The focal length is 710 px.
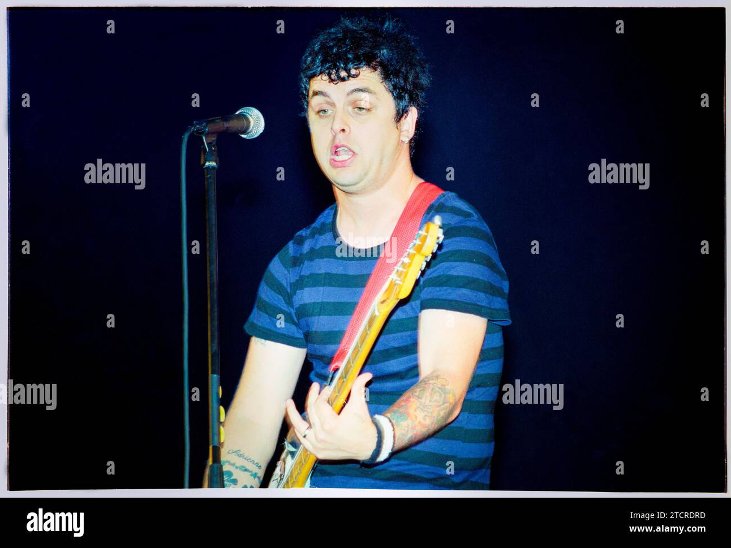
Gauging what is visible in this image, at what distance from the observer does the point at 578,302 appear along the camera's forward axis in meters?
2.41

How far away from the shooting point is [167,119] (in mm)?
2487

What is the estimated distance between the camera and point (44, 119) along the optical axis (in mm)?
2503

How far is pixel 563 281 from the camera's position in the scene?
7.92 feet

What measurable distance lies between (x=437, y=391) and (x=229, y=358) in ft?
2.39

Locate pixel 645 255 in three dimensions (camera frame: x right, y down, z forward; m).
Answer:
(0.95, -0.06, 2.42)

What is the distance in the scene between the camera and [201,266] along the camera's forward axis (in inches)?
97.8

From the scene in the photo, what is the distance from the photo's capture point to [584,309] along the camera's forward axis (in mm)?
2412

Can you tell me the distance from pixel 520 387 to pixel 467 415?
0.76 feet

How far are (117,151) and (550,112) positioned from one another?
1.51 m

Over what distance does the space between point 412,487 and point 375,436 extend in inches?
12.3

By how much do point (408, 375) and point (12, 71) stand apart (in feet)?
5.74

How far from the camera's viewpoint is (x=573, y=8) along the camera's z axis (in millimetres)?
2468

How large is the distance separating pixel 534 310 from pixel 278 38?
1287 mm

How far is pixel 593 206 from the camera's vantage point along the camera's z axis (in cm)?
242

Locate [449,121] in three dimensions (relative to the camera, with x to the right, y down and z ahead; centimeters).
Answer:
(29, -52, 243)

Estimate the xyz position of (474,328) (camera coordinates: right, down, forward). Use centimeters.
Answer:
(35, 17, 227)

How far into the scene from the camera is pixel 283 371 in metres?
2.39
